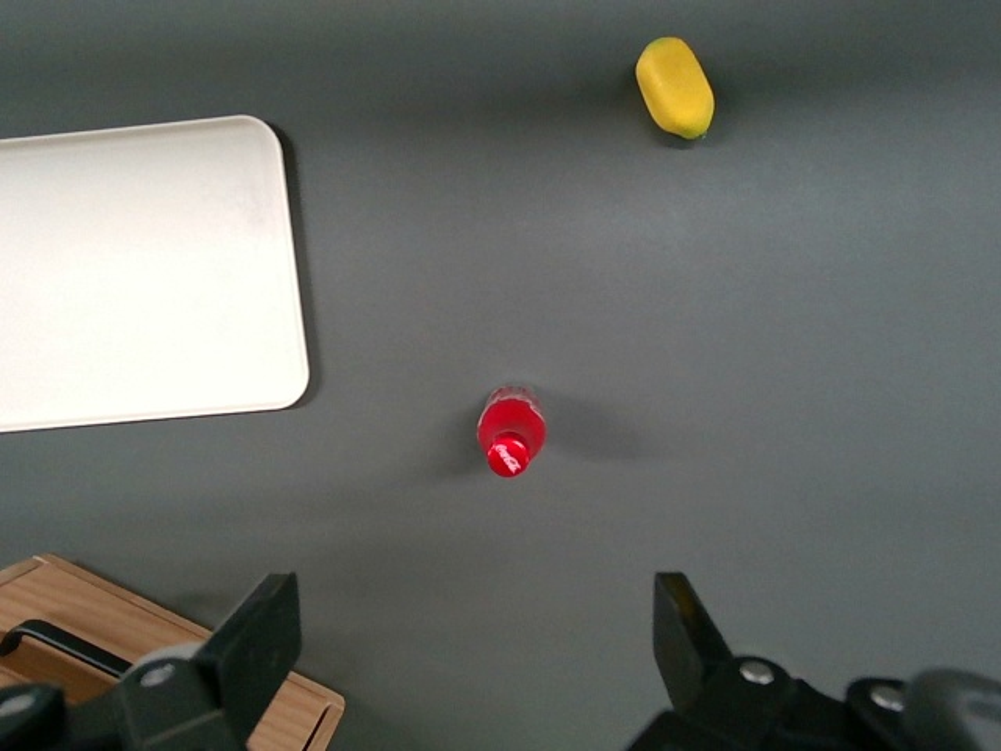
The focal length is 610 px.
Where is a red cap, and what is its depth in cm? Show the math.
Pixel: (509, 457)
Edges: (495, 437), (519, 472)
Apparent size = √((519 - 495)² + (472 - 437)²) = 42 px
Physical size ≈ 2.8 cm
Distance from the camera = focal length · physical size / apparent size = 610 · 2.8 / 42 = 40.7 cm
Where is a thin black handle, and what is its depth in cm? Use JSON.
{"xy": [50, 634], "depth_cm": 49.1}
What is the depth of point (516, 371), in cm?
58.2
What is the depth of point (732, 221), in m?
0.563
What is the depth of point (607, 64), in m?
0.550
